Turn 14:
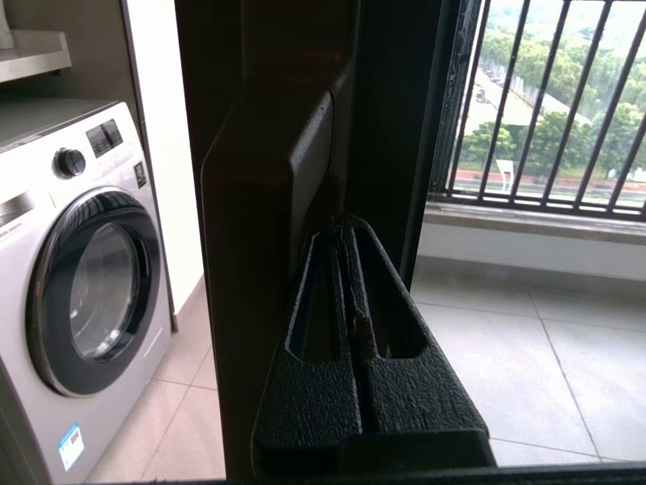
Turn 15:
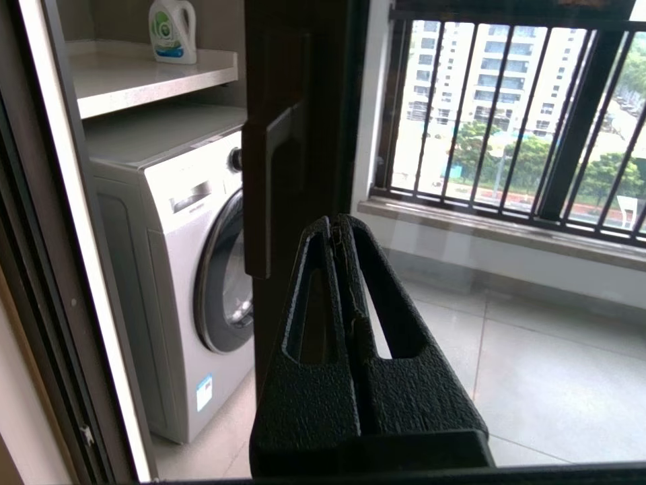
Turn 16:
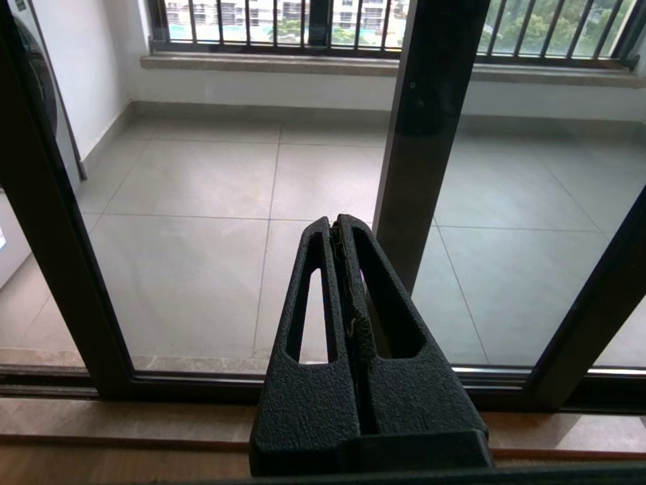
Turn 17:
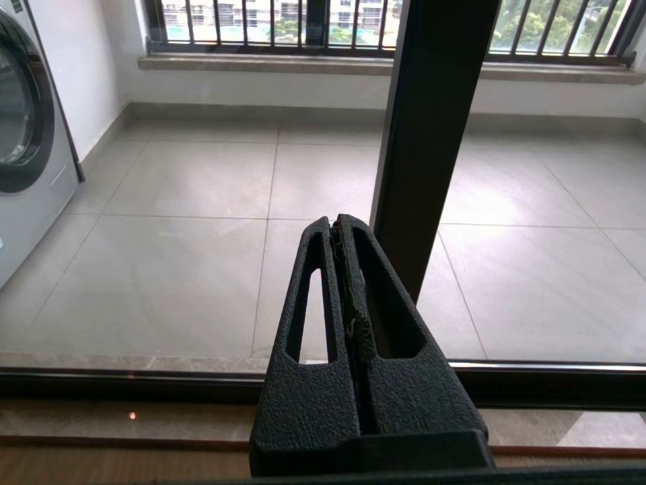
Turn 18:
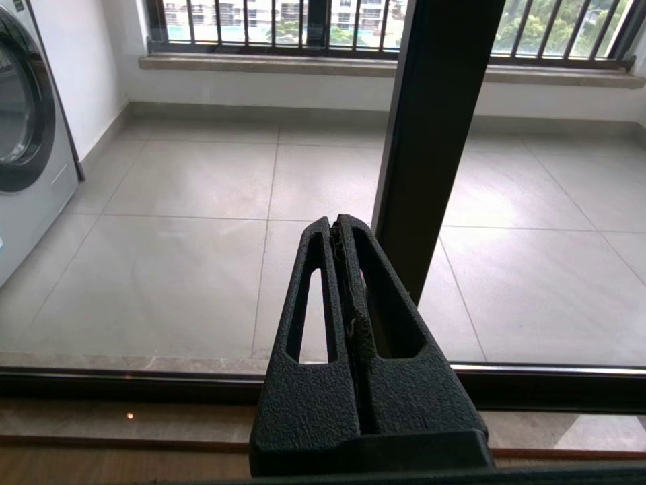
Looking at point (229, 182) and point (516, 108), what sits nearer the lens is point (229, 182).
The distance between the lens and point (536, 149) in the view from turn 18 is 7.2 feet.
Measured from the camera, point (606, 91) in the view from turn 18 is 7.3 feet away.
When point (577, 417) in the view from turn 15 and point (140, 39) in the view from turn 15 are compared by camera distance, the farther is point (577, 417) in the view from turn 15.
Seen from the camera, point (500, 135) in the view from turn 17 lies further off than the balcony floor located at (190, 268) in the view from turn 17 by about 2.7 feet.
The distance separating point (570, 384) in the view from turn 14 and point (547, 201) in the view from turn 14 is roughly 2.8 feet.
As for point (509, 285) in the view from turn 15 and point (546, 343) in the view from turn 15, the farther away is point (509, 285) in the view from turn 15.
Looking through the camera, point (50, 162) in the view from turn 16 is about 1.8 feet away.
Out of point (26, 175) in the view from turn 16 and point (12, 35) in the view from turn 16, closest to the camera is point (12, 35) in the view from turn 16.
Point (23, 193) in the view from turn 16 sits 1.8 feet from the camera.
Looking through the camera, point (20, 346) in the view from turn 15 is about 2.1 feet away.
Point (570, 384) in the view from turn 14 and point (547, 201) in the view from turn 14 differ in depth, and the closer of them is point (570, 384) in the view from turn 14.
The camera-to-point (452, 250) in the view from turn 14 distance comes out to 6.8 feet.
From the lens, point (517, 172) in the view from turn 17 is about 6.6 feet away.
